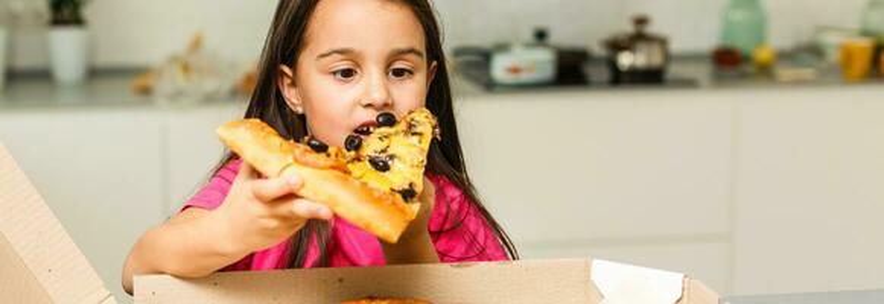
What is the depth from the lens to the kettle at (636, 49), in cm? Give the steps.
Edge pixels: (636, 15), (636, 83)
Physical size across the line of sight ~ 14.3 cm
Size in the image = 83 - 15 = 68 px
Focal length ~ 1420 px
Depth = focal length * physical size / size in the image = 1420 * 14.3 / 68 = 298.6 cm
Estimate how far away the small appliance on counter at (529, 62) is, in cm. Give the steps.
Edge pixels: (454, 62), (589, 54)
Physical size across the line of sight ~ 28.1 cm
Size in the image = sqrt((589 - 454)**2 + (62 - 54)**2) = 135 px
Depth = focal length * physical size / size in the image = 1420 * 28.1 / 135 = 295.6 cm
